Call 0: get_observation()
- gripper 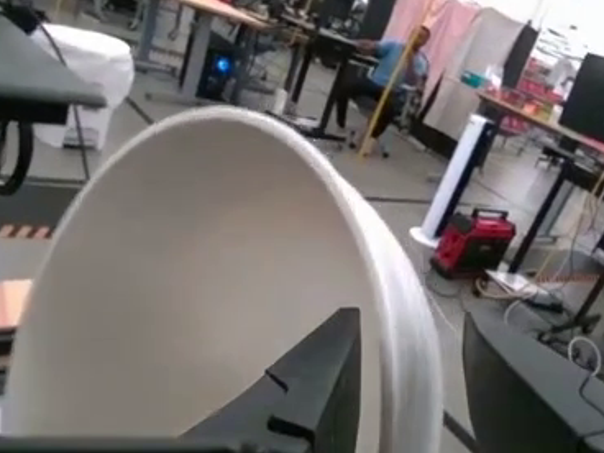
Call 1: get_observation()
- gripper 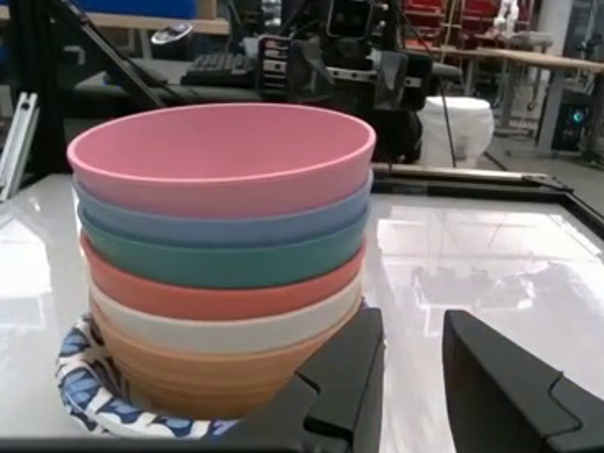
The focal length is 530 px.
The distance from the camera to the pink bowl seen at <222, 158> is 0.35 m.
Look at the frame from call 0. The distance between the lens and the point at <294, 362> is 0.08 m.
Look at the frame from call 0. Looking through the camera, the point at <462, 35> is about 4.45 m away.
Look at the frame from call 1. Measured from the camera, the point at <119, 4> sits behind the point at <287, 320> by 2.07 m.
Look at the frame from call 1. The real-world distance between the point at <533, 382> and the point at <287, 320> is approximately 0.18 m.
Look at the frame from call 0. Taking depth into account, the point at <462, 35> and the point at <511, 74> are 0.57 m apart.
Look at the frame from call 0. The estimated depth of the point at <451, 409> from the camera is 2.02 m.
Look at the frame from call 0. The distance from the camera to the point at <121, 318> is 0.18 m.
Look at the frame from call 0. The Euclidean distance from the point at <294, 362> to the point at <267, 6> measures 4.83 m.
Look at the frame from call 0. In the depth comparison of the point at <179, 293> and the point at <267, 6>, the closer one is the point at <179, 293>.
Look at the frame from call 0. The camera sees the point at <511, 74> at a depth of 4.22 m.
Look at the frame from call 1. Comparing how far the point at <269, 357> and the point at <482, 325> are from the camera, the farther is the point at <269, 357>.
